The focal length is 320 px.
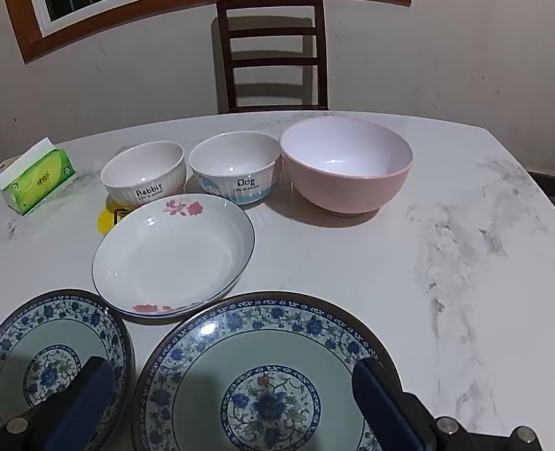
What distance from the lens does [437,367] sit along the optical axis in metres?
0.224

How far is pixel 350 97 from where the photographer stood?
116.8 centimetres

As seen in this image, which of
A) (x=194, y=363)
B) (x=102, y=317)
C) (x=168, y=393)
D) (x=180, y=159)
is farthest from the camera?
(x=180, y=159)

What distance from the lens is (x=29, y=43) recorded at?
2.753 feet

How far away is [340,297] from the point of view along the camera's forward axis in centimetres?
28.3

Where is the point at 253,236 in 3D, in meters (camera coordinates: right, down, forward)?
(-0.023, 0.011, 0.301)

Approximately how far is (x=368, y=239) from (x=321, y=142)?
13.8cm

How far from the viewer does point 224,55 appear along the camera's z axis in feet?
3.114

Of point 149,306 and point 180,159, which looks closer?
point 149,306

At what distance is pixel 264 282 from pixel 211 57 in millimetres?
1035

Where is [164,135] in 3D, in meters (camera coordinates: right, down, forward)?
(-0.217, -0.185, 0.583)

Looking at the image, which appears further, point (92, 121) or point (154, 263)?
point (92, 121)

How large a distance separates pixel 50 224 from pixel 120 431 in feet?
1.154

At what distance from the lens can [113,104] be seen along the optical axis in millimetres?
1104

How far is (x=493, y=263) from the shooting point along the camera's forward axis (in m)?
0.309

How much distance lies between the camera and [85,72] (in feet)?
3.260

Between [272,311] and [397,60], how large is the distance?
1191mm
